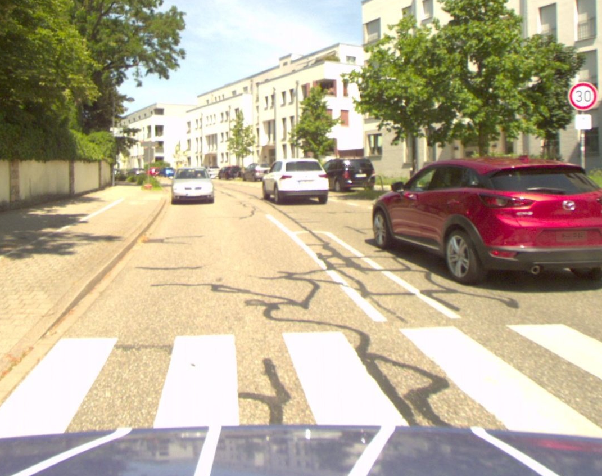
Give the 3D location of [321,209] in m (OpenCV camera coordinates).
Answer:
(0.50, -1.00, 17.28)

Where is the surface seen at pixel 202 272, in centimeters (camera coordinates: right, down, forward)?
(-157, 51, 782)

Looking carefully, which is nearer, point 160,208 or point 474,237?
point 474,237

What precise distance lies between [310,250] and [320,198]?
775 centimetres

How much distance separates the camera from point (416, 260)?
351 inches

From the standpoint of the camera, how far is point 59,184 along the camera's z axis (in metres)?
18.1

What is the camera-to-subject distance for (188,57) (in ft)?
103

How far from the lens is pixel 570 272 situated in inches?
213

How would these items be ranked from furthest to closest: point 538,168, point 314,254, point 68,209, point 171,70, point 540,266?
point 171,70 → point 538,168 → point 68,209 → point 314,254 → point 540,266

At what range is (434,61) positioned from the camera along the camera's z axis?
15187 millimetres

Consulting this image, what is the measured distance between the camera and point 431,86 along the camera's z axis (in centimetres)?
1604

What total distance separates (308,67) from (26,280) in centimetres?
4759

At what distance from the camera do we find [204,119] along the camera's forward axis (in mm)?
75029

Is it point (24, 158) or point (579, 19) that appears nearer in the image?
point (24, 158)

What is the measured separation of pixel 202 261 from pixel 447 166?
92.3ft

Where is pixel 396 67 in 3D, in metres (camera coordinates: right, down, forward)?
(3.13, -5.93, 17.86)

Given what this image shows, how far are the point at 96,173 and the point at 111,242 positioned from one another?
16.4 metres

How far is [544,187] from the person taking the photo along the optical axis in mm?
5548

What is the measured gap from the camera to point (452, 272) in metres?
6.76

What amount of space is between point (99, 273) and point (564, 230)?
5.75 meters

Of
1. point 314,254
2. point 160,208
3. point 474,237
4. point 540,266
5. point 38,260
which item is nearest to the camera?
point 540,266

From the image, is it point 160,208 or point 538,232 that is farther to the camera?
point 160,208

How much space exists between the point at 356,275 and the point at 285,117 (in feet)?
162
